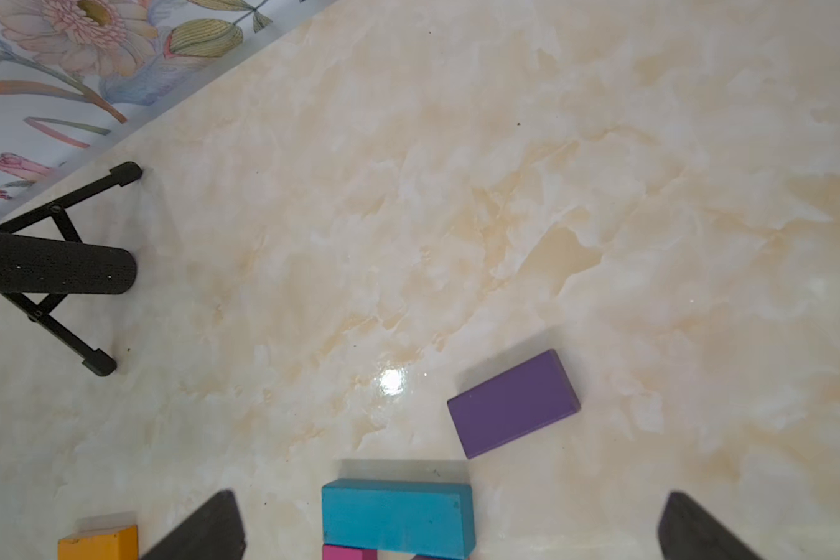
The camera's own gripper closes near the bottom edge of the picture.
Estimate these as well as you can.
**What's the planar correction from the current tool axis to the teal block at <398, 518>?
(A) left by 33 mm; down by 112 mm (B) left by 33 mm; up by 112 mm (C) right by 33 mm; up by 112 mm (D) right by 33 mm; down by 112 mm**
A

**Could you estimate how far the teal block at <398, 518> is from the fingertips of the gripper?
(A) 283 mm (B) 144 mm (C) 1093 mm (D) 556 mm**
B

